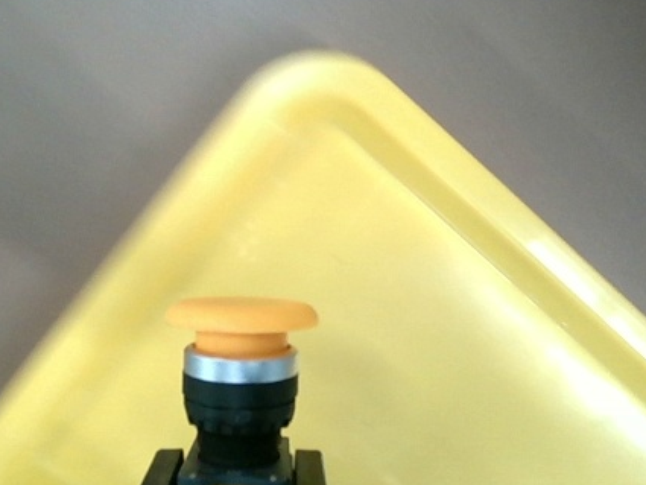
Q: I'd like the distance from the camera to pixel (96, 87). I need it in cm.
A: 24.7
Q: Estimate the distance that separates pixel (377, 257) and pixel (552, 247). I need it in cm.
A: 7.1
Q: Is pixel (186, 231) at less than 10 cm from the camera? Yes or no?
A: No
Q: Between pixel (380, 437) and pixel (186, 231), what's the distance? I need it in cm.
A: 13.5
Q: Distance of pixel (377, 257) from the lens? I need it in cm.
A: 26.4
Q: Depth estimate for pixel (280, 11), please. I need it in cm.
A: 24.6
